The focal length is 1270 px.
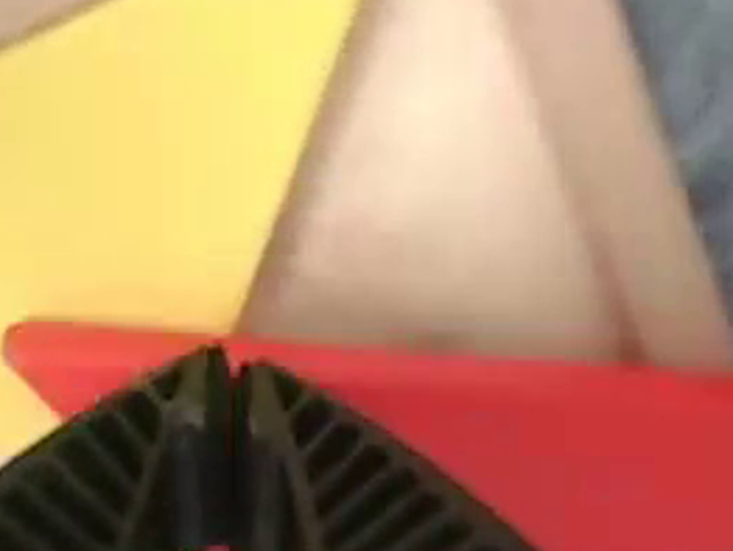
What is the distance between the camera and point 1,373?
0.135 meters

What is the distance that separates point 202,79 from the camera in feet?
0.421

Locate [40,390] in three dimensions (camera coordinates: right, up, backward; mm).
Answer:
(-34, -12, -132)

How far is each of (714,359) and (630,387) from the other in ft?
0.077

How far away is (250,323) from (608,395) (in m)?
0.040

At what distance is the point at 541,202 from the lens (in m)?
0.144

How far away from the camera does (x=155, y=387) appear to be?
4.66 inches

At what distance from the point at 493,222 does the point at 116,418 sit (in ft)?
0.168

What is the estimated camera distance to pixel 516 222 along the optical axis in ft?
0.473

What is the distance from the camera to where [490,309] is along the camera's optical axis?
148mm

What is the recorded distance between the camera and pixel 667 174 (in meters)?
0.144

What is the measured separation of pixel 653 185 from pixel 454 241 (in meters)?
0.023

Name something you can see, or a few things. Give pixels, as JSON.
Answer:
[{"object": "red triangle", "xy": [577, 454]}]

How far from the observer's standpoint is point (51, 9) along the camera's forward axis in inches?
4.92

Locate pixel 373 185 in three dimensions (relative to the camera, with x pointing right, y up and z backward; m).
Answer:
(0.001, 0.010, -0.141)
